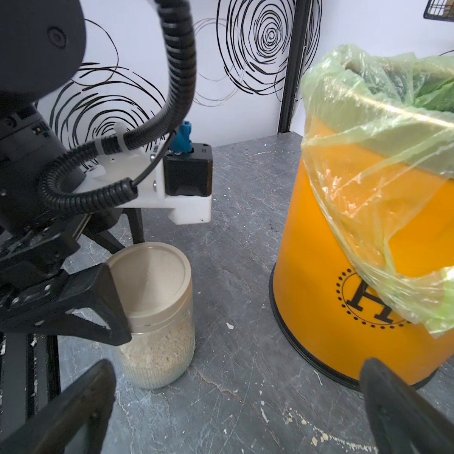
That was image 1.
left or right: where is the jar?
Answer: Left.
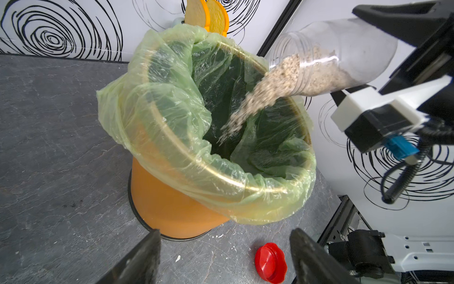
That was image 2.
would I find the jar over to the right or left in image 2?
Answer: Right.
